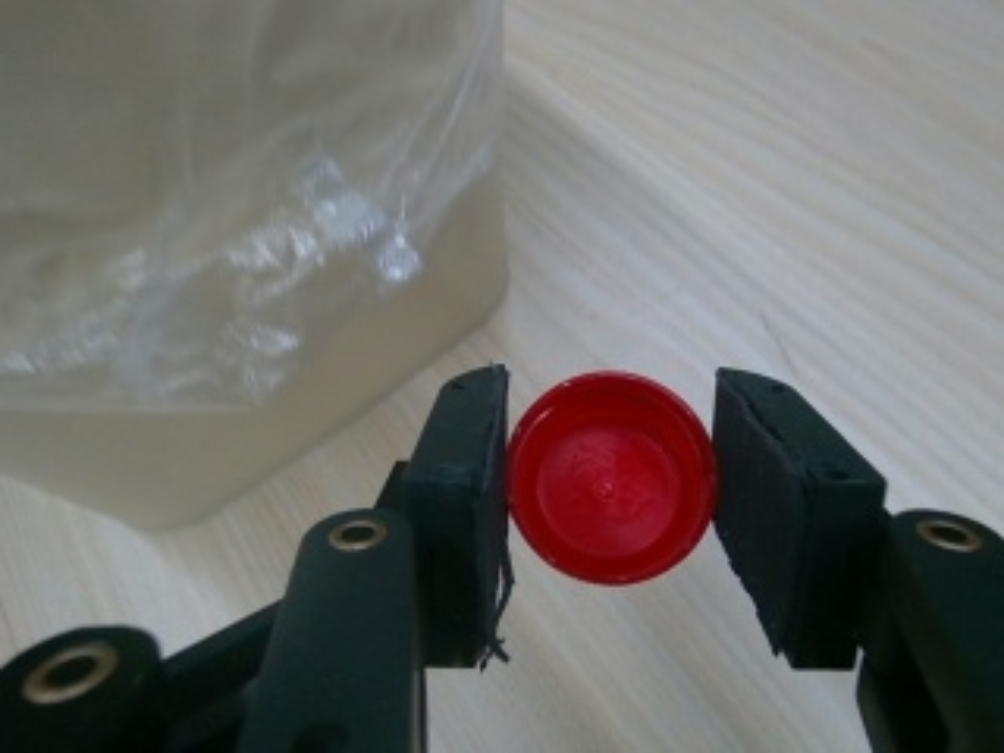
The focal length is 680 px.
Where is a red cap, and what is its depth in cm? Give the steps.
Location: (610, 478)
Opposite edges: (611, 371), (611, 585)
Size in pixels = 585 − 371 = 214 px
Physical size ≈ 2.8 cm
Distance = focal length × physical size / size in pixels = 680 × 2.8 / 214 = 8.9 cm
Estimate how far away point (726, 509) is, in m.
0.094
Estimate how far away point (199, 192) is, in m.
0.115
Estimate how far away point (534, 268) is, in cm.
22.6
